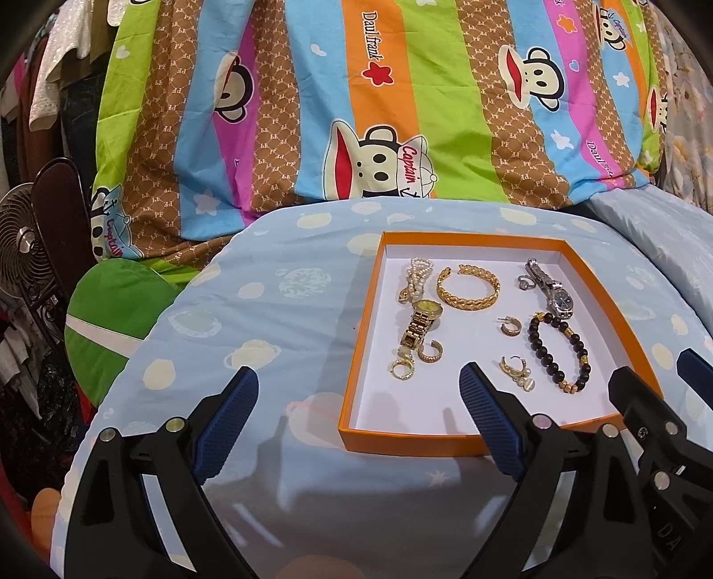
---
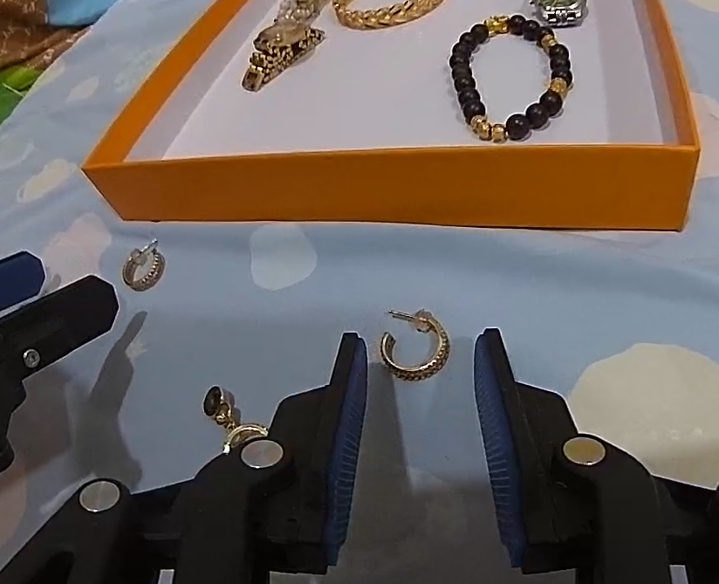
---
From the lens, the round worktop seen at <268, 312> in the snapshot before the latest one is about 23.3 cm away.
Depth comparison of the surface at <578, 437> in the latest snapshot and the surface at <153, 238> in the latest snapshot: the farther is the surface at <153, 238> in the latest snapshot.
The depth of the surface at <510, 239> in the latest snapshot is 14.6 cm.
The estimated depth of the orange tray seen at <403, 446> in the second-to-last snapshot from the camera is 11.7 cm.
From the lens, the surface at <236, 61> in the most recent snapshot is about 25.7 cm away.
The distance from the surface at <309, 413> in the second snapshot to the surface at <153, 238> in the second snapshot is 13.3 cm.
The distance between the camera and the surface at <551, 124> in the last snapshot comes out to 16.8 cm.
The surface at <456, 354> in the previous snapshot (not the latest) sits 17.9 cm from the camera.
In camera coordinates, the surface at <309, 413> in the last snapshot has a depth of 9.5 cm.
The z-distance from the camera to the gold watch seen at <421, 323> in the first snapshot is 19.3 cm.
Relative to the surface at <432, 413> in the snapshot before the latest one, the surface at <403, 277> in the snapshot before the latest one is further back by 11.1 cm.
